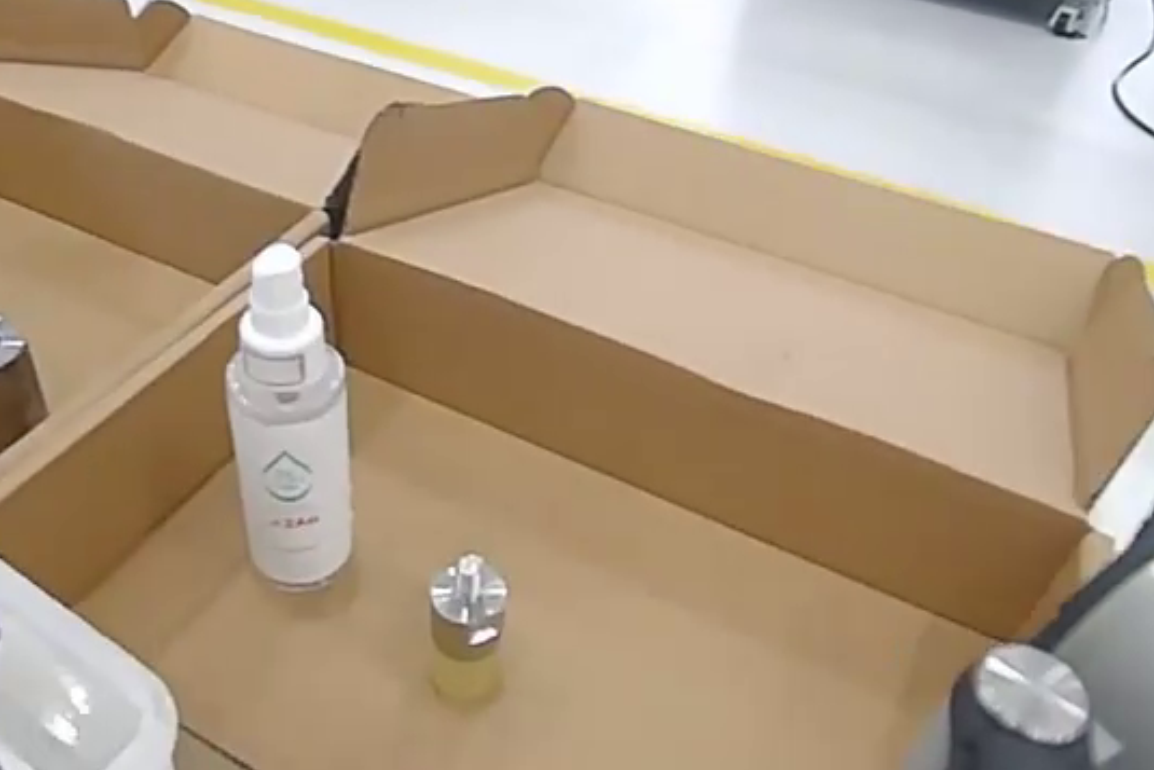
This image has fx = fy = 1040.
**Planning a pinch grasp on the spray bottle at (x=290, y=451): how wide is it, in inches? Reply in plain English.**
The span of the spray bottle at (x=290, y=451) from edge to edge is 1.5 inches.

**Say the depth of the spray bottle at (x=290, y=451). Report lengths in inches. Reply in plain English.**
As far as I can tell, the spray bottle at (x=290, y=451) is 13.6 inches from the camera.

